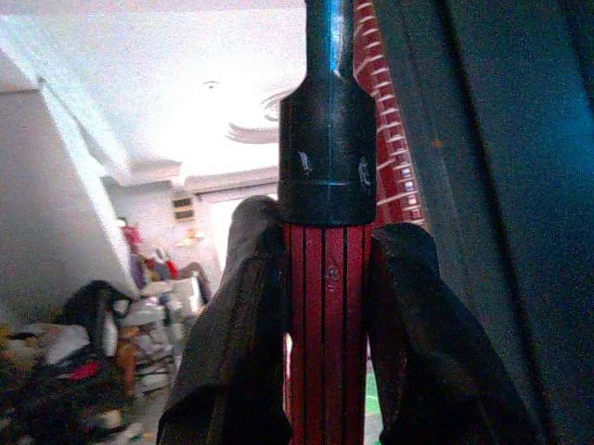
the surface at (456, 212) camera range - 517 millimetres
the surface at (297, 272) to the surface at (522, 322) dist - 525 millimetres
the surface at (522, 322) range from camera - 500 millimetres
distance between the surface at (311, 207) and the surface at (498, 269) - 508 millimetres
deeper of the surface at (302, 171) and the surface at (375, 45) - the surface at (375, 45)
camera distance difference the surface at (498, 269) vs the surface at (297, 272) - 425 millimetres
